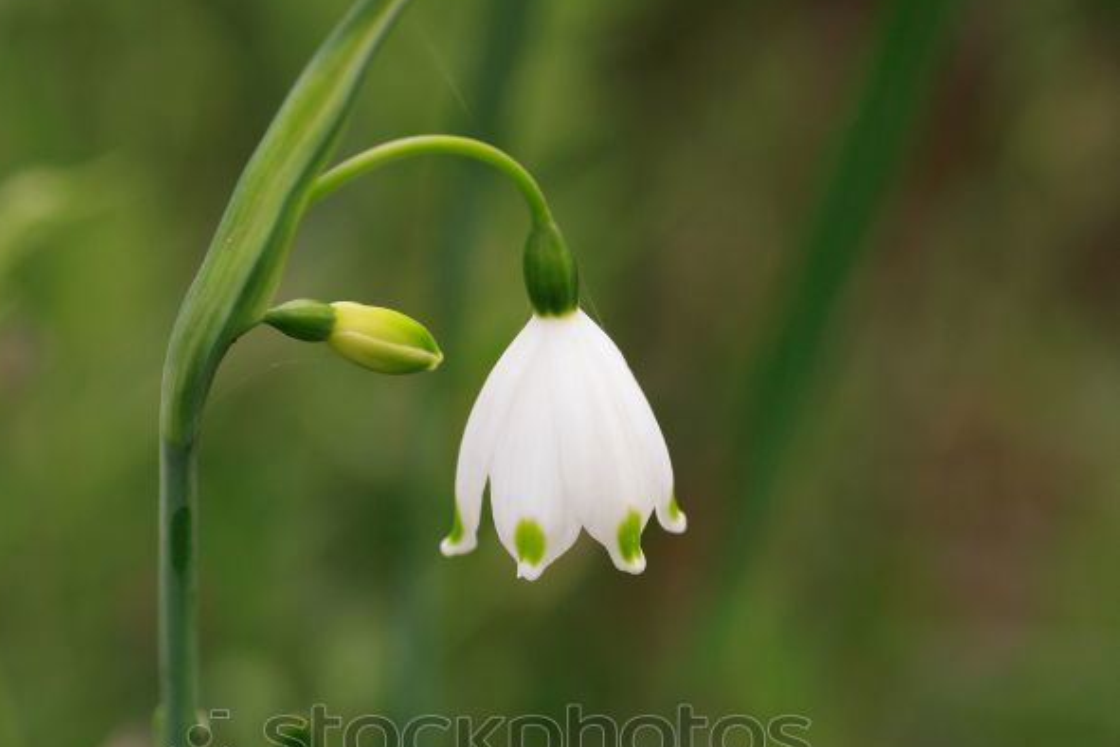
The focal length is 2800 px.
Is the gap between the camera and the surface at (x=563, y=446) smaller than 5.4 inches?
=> No
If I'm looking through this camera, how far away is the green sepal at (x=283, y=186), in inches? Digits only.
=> 8.7
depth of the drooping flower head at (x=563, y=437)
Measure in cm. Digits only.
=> 23.3
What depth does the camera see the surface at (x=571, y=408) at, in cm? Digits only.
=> 23.2
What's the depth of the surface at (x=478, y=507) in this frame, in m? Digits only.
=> 0.242
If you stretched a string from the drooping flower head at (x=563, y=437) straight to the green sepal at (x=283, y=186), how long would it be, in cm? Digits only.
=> 3.2
